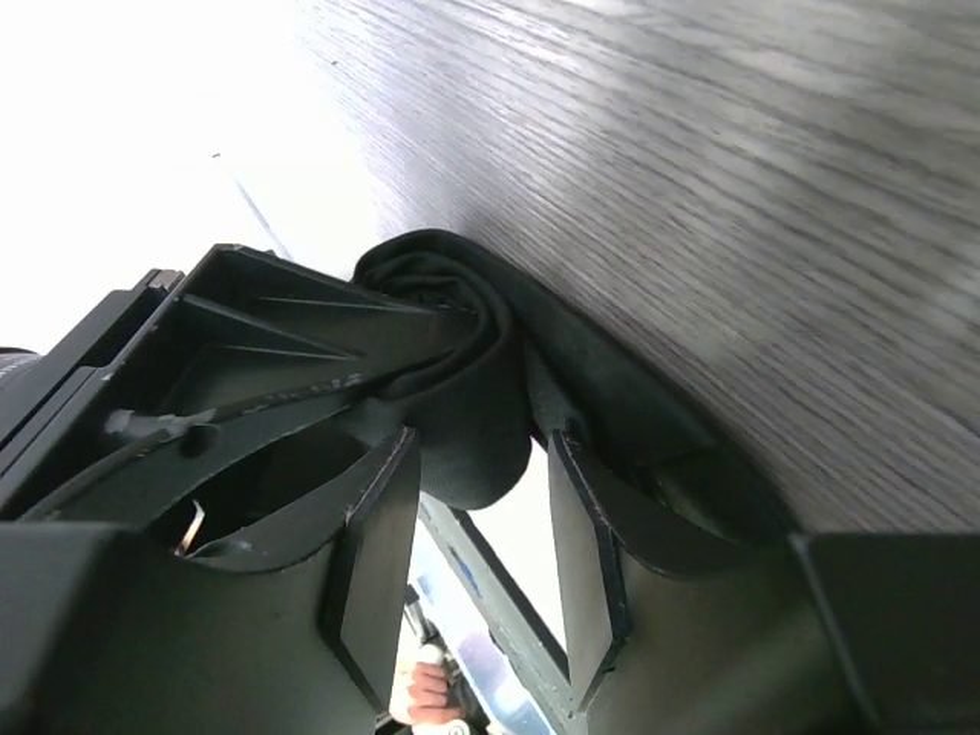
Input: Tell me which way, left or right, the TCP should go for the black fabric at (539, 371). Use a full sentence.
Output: The lateral correction needed for the black fabric at (539, 371) is to the right.
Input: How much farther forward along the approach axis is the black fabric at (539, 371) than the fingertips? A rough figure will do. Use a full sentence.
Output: The forward offset of the black fabric at (539, 371) from the gripper's fingertips along the tool axis is 0.02 meters.
